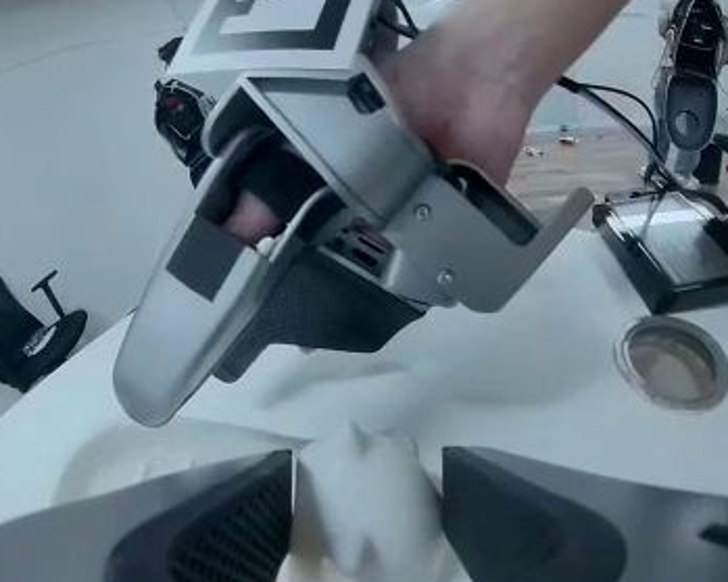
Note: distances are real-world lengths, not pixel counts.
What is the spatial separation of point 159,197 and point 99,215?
58.6cm

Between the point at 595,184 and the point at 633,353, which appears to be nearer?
the point at 633,353

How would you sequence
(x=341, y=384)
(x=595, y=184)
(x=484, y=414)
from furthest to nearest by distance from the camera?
(x=595, y=184)
(x=341, y=384)
(x=484, y=414)

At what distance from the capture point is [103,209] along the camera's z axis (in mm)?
1984

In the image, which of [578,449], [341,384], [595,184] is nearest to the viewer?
[578,449]

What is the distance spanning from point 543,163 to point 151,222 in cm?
333.2

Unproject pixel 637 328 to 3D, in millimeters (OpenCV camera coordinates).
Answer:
(176, 23, 163)

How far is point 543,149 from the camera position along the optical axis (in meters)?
2.492

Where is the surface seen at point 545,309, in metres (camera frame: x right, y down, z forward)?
(0.130, 0.013, 0.206)

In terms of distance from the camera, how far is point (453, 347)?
0.679ft

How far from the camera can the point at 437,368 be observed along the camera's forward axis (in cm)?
19.9

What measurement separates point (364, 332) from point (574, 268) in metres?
0.193

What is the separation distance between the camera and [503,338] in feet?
0.653

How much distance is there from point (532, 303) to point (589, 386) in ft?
0.250

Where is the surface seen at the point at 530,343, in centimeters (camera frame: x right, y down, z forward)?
(11.0, 3.4, 19.0)

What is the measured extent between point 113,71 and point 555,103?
12.912 feet

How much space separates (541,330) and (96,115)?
310.1cm

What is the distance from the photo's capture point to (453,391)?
0.182 metres

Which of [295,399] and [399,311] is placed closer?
[399,311]

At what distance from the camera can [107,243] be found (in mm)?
2032

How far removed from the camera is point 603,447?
0.125m

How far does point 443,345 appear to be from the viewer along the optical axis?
0.211 m
